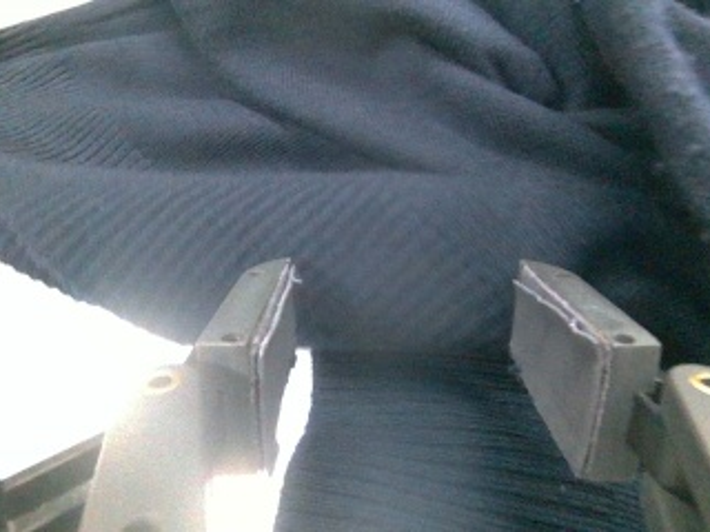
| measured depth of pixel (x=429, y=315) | 11.7 cm |
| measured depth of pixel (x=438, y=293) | 11.7 cm |
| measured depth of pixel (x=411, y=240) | 13.9 cm |
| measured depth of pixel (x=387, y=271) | 12.6 cm |
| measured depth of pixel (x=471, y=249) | 12.0 cm |
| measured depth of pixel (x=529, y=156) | 14.4 cm |
